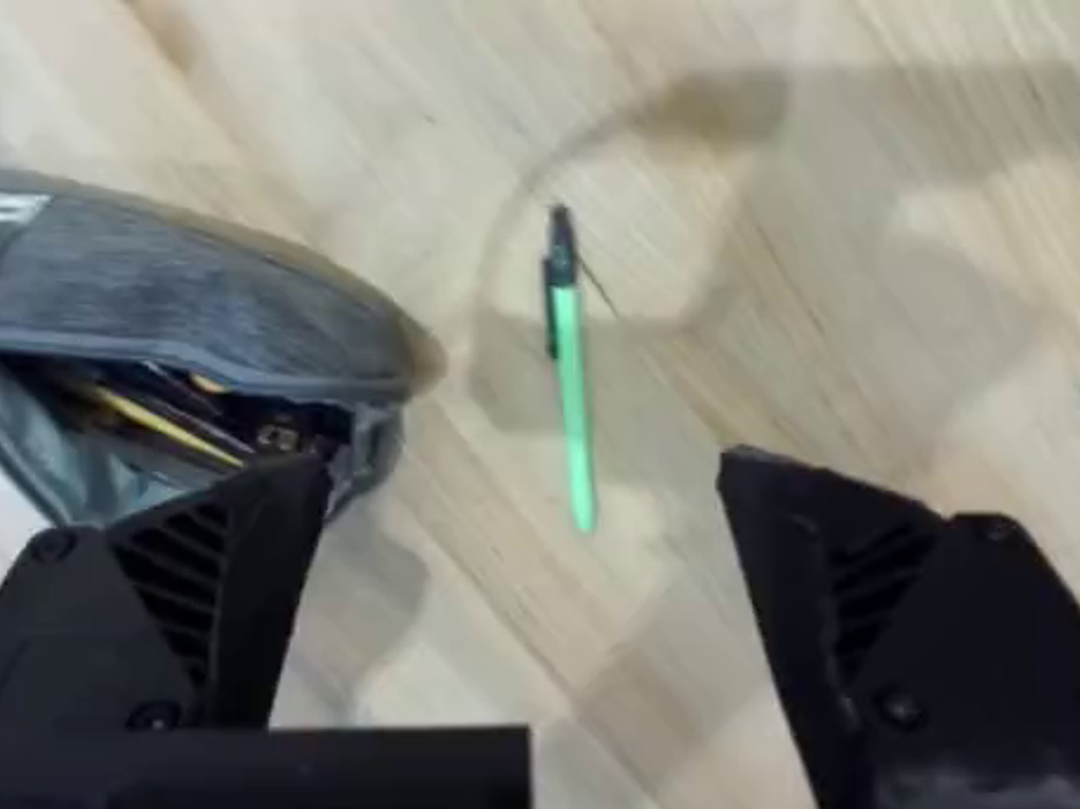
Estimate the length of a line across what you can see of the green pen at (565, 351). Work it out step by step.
Real span ≈ 14.1 cm
Edges: (555, 206), (579, 526)
Span in the image = √((579 - 555)² + (526 - 206)²) = 321 px
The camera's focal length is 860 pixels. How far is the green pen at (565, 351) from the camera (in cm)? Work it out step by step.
Depth = focal length × real span / span in the image = 860 × 14.1 / 321 = 37.8 cm
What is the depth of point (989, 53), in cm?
31.2
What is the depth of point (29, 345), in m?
0.31
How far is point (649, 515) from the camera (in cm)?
38.9
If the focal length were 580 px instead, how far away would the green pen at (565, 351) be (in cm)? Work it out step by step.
Depth = focal length × real span / span in the image = 580 × 14.1 / 321 = 25.5 cm
